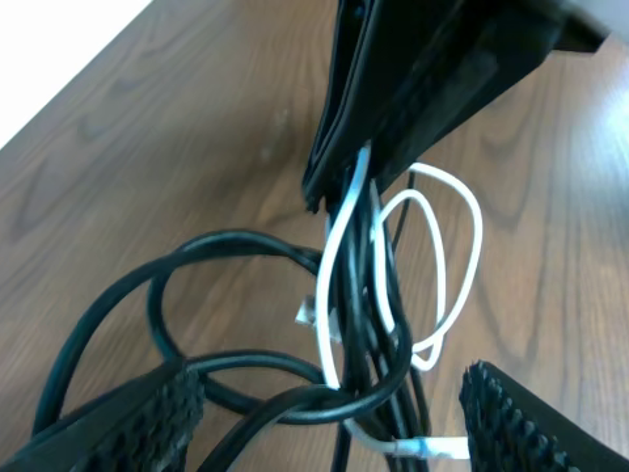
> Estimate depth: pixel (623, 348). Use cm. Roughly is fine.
32 centimeters
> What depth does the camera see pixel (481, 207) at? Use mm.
405 millimeters
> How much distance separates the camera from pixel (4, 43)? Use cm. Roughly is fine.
49 centimeters
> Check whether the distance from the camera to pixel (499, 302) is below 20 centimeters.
no
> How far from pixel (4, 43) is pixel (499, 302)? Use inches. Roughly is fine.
23 inches
